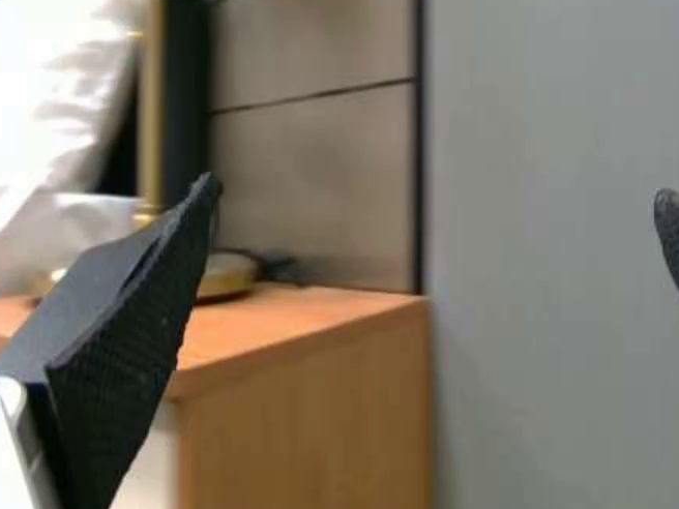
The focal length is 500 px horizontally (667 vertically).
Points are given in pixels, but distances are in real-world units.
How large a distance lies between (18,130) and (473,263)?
57.9 cm

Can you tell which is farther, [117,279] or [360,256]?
[360,256]

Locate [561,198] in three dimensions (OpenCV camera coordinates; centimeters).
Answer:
(21.6, -4.1, 46.3)

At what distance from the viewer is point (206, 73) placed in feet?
2.428

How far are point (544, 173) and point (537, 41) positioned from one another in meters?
0.099

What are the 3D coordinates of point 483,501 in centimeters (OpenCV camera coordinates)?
(15.2, 19.4, 52.3)

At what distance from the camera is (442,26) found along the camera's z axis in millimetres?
527

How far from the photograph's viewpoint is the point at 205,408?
1.207ft

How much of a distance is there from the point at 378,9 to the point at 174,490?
1.389 feet

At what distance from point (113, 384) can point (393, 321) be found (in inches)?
17.93

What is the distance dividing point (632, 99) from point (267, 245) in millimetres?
454

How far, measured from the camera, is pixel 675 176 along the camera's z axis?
40.7 cm

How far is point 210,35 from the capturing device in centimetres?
73.4

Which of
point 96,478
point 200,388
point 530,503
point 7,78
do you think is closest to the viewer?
point 96,478

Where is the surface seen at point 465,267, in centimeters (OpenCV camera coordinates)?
(13.5, 1.0, 52.5)

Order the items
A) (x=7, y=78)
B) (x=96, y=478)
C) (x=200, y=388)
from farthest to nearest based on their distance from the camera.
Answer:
(x=7, y=78) > (x=200, y=388) > (x=96, y=478)

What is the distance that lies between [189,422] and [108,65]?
523 mm

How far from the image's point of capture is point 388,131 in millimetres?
571

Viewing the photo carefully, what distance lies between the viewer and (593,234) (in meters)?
0.448

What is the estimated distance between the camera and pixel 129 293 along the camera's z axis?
9.2 centimetres

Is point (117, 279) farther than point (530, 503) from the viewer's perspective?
No

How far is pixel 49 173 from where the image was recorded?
679mm

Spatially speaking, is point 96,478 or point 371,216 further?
point 371,216
